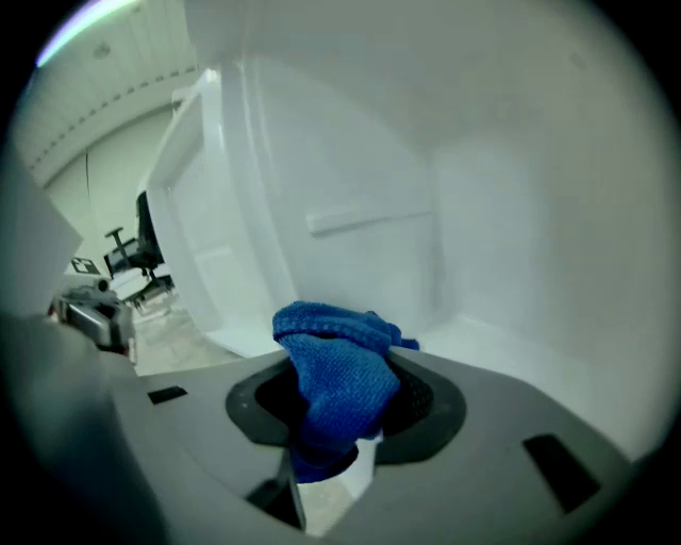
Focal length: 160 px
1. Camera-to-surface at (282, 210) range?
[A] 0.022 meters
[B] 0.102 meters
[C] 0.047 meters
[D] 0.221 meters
B
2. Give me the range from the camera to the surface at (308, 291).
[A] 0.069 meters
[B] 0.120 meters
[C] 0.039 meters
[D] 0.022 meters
B
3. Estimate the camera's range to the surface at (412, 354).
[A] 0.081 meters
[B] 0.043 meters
A
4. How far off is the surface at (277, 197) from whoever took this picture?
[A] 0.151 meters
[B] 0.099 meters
B
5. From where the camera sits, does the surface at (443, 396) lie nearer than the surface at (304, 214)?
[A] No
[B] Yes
B
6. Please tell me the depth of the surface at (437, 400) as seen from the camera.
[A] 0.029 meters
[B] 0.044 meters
B
